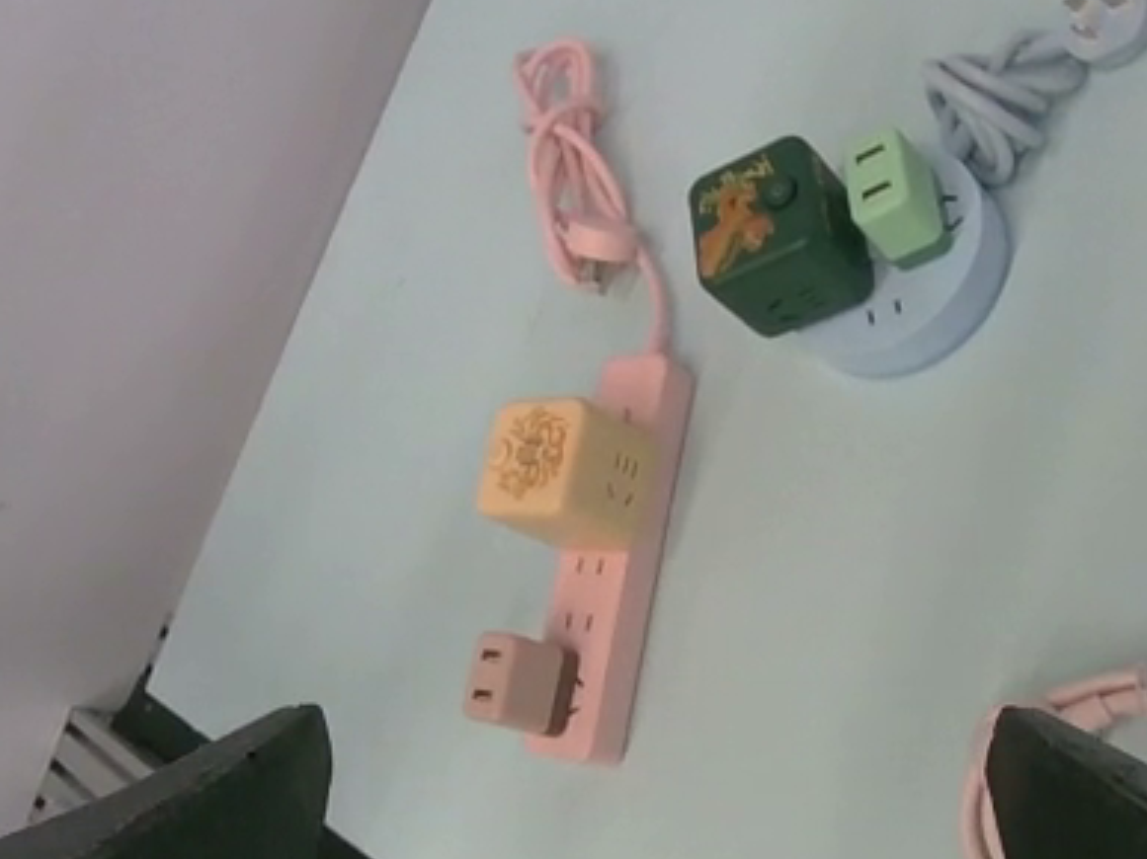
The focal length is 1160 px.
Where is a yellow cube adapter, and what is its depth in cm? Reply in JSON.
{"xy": [540, 460], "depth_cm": 51.7}
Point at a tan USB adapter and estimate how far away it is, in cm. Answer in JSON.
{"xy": [502, 679], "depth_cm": 51.7}
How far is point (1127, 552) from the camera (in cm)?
44.1
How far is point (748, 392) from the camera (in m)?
0.57
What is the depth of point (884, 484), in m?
0.51
